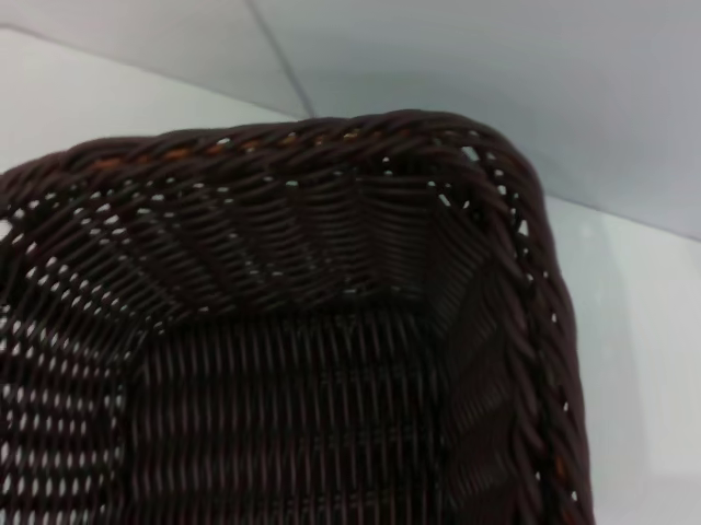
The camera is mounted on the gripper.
- For the spot at (262, 313) and the spot at (628, 506), whose distance to the camera is larger?
- the spot at (262, 313)
- Which one is more distant from the lens: the spot at (187, 98) or the spot at (335, 329)?
- the spot at (187, 98)
- Could you estimate how far the spot at (326, 318) is from the camera?
- roughly 309mm
